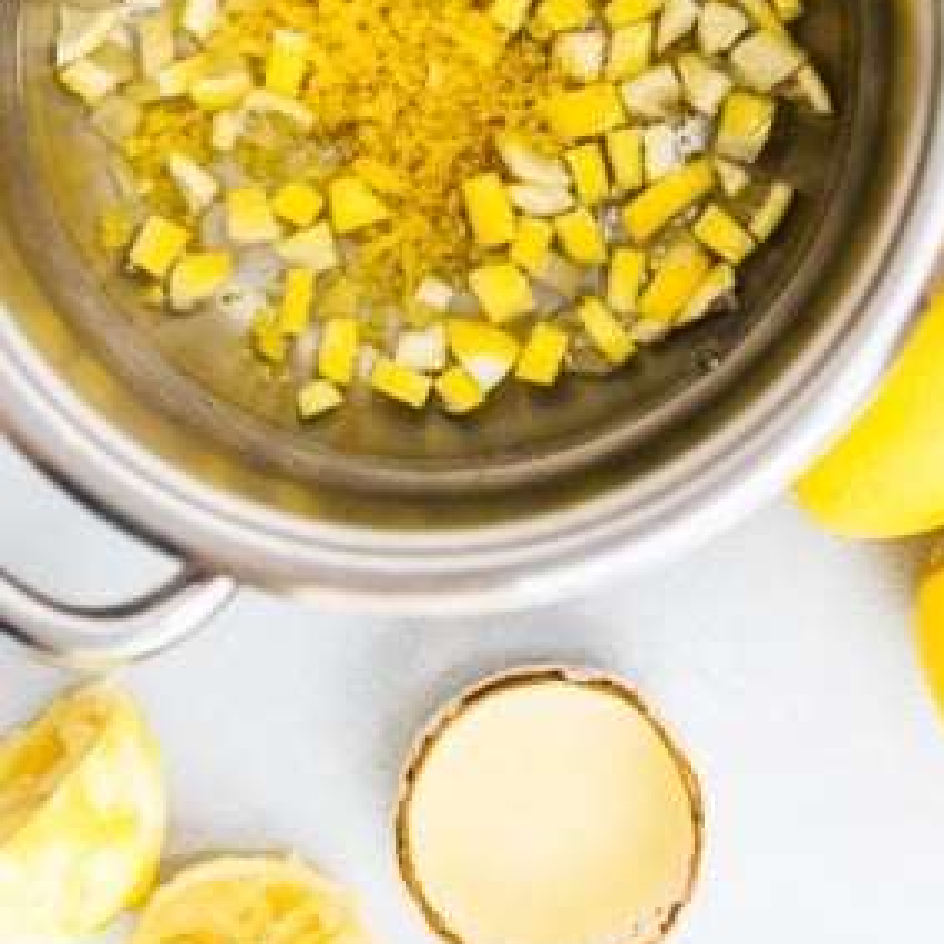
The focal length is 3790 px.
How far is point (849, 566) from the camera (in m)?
1.01
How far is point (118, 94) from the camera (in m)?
0.97
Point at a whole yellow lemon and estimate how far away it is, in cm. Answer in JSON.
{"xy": [935, 423], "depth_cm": 94.0}
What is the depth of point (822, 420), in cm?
86.8
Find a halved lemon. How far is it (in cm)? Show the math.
Location: (250, 922)
Endpoints: (134, 929), (363, 922)
Apparent size = √((363 − 134)² + (929 − 922)²) = 229 px
True size ≈ 6.0 cm
Distance from the camera = focal length × true size / apparent size = 3790 × 6.0 / 229 = 99.3 cm
